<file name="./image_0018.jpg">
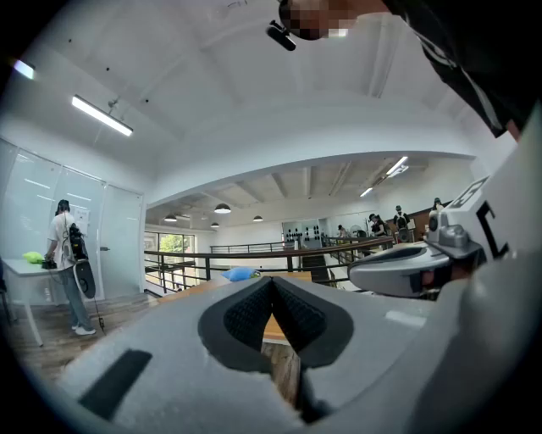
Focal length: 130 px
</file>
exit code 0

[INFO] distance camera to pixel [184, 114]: 2.04 meters
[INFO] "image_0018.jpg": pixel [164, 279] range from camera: 2.10 meters
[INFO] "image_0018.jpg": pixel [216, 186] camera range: 2.17 meters
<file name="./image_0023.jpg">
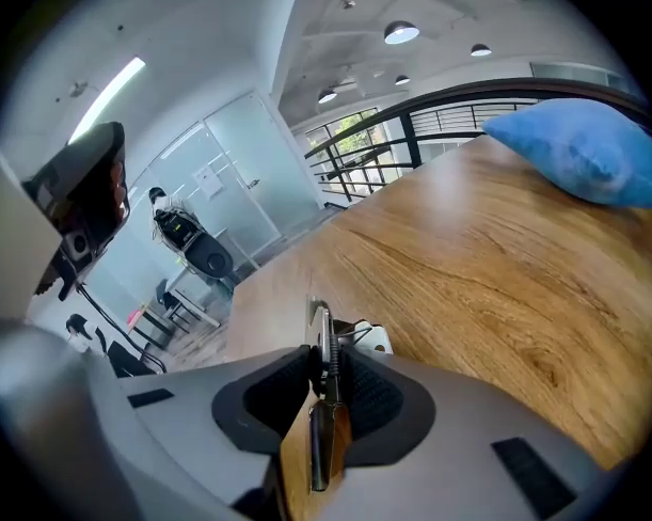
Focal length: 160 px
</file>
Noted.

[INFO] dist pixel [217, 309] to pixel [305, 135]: 5.77 meters
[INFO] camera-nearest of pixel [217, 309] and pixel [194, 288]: Pixel [217, 309]
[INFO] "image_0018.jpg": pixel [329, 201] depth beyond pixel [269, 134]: 4.48 meters
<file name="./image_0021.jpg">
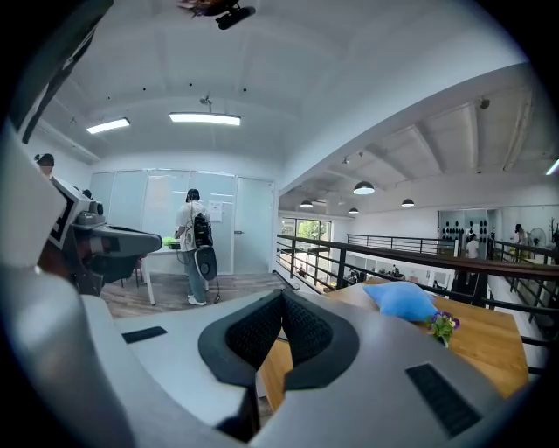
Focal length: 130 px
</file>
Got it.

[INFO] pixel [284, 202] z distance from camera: 6.12 meters
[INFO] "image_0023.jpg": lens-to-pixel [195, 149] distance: 1.82 meters
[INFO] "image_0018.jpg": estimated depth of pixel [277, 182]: 5.60 meters
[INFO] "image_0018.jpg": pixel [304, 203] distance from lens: 6.75 meters
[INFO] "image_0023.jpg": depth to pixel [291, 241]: 2.54 meters
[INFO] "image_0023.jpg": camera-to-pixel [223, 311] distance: 1.91 meters
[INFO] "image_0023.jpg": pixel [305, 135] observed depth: 4.75 meters
